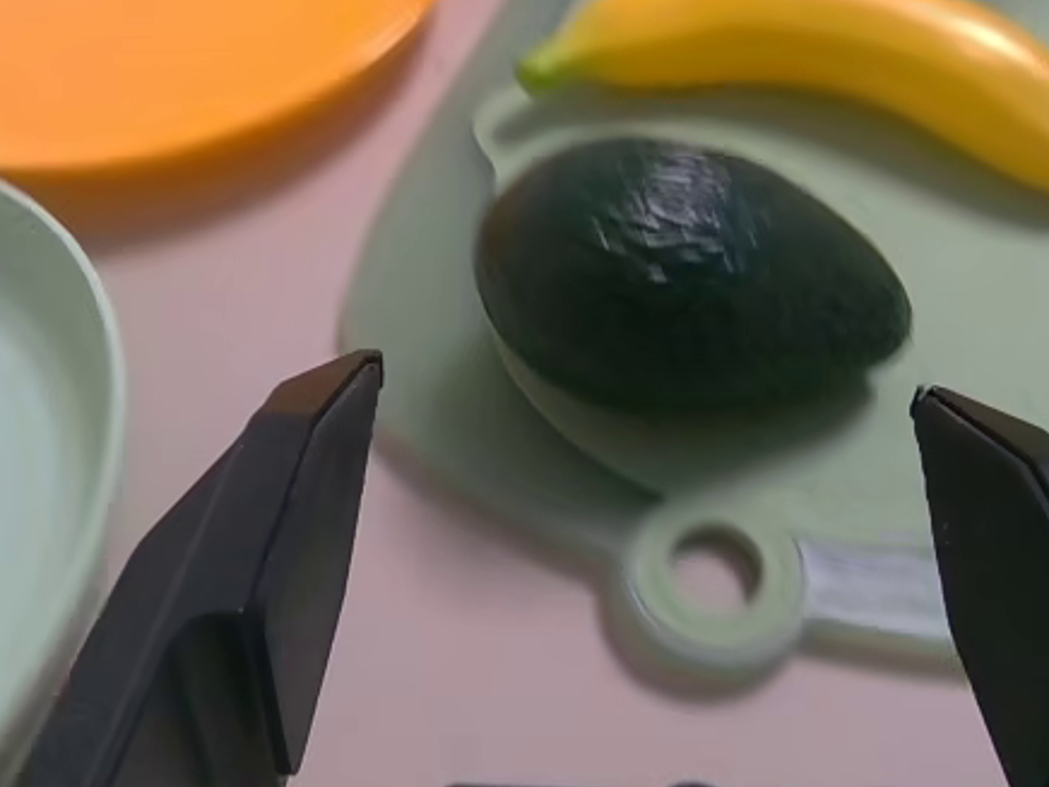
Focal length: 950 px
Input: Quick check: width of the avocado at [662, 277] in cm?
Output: Approx. 5.3 cm
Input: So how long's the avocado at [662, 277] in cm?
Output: Approx. 8.6 cm
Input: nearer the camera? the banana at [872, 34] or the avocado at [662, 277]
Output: The avocado
